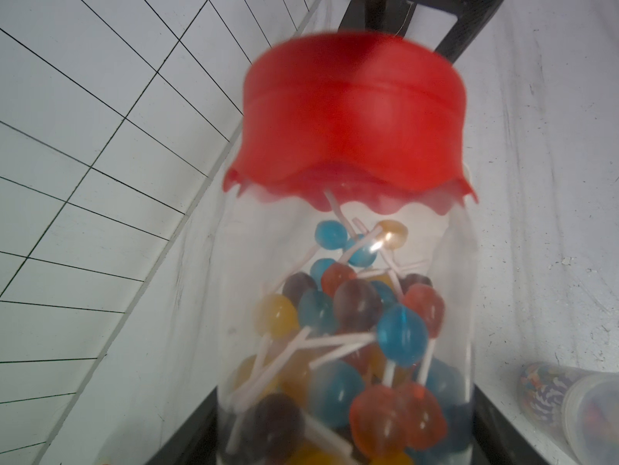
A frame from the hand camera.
The range from the camera to point <548, 279> is two hundred thirty millimetres.
Point <515, 254> appears at a camera distance of two hundred forty-nine millimetres.
The camera sees point <585, 263> at a depth of two hundred twenty-one millimetres.
Checking point <582, 321> against point <240, 49>, the farther from the camera turns out to be point <240, 49>.
Taking depth into account, point <582, 321> and point <585, 263> are fifty-three millimetres apart.
